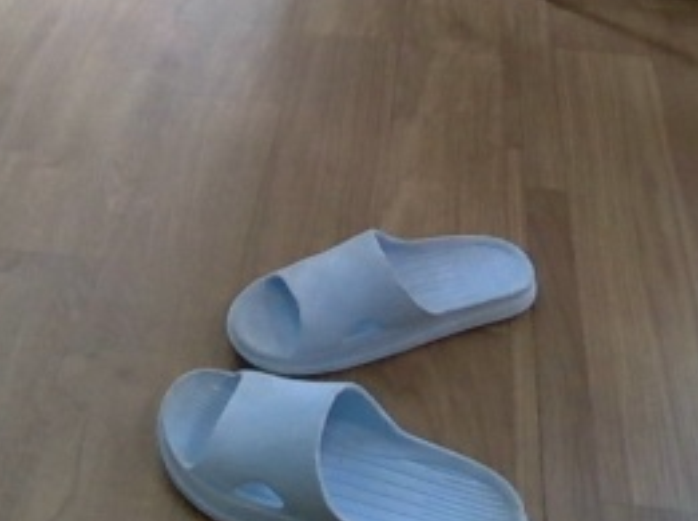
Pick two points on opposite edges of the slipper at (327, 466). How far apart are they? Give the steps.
Actual size ~ 23.8 cm
Endpoints: (159, 422), (526, 520)
Size in the image = sqrt((526 - 159)**2 + (520 - 422)**2) = 380 px
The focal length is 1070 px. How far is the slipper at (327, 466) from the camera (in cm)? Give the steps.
Distance from the camera = focal length * actual size / size in the image = 1070 * 23.8 / 380 = 67.0 cm
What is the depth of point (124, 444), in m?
0.698
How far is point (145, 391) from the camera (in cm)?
73.4
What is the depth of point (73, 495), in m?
0.667
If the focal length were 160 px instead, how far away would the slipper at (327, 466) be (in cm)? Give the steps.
Distance from the camera = focal length * actual size / size in the image = 160 * 23.8 / 380 = 10.0 cm
